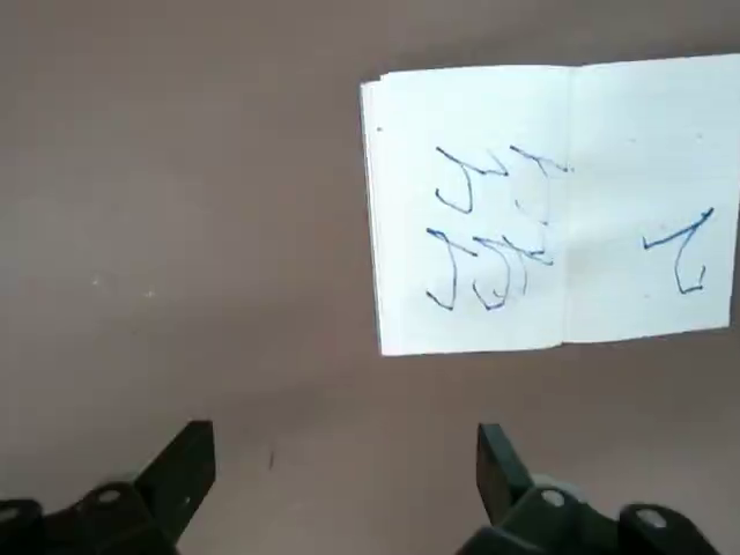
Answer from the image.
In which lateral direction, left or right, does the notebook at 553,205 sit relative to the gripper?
right
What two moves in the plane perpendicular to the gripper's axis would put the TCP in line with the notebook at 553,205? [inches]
5.6 to the right; 3.4 up
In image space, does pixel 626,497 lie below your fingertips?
yes
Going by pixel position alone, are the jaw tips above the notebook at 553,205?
no
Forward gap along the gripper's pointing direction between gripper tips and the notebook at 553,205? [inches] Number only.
7.7
